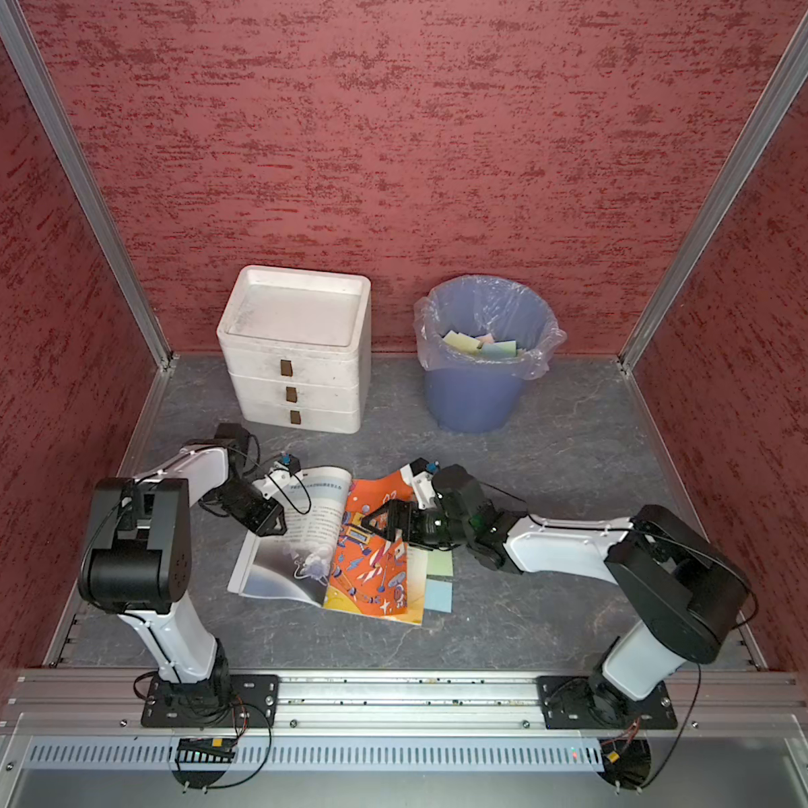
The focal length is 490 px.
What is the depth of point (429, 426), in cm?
109.8
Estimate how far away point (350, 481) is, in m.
0.989
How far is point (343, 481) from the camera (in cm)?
97.9
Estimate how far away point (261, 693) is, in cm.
77.2
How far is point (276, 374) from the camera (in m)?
0.949
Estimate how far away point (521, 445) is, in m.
1.071
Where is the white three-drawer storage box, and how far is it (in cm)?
(299, 355), 90.8 cm
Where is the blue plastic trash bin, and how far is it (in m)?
(479, 361), 0.845 m
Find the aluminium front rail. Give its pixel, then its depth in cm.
(328, 705), 76.6 cm
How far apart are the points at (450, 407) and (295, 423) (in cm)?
33.5
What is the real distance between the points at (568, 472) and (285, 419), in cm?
61.4
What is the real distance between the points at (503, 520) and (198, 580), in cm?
55.5
